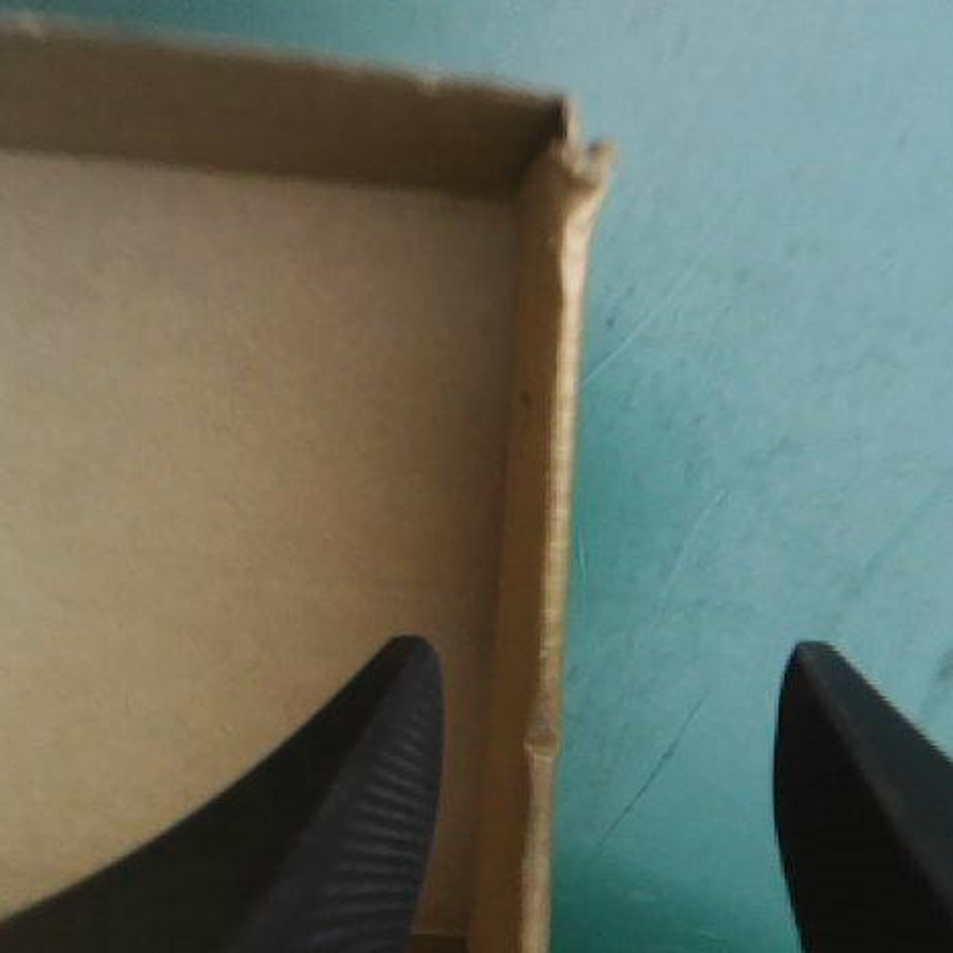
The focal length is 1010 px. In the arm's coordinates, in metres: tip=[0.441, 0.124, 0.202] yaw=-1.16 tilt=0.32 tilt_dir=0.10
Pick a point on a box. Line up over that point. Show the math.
Box: pixel (265, 292)
Spot straight below the gripper: (556, 556)
Error right in the picture: about -0.063 m
Error up in the picture: about 0.058 m
Picture right, in the arm's axes = (cos(yaw), sin(yaw)) = (cos(-1.16), sin(-1.16)) = (0.399, -0.917)
Picture up, in the arm's axes = (-sin(yaw), cos(yaw)) = (0.917, 0.399)
Move = error right * picture right + error up * picture up = -0.063 * (0.399, -0.917) + 0.058 * (0.917, 0.399) = (0.028, 0.081) m
New position = tip + move = (0.441, 0.124) + (0.028, 0.081) = (0.469, 0.205) m
Length of the move = sqrt(0.028^2 + 0.081^2) = 0.086 m
Lined up to begin with (within 0.02 m)? 0.086 >= 0.02, so no
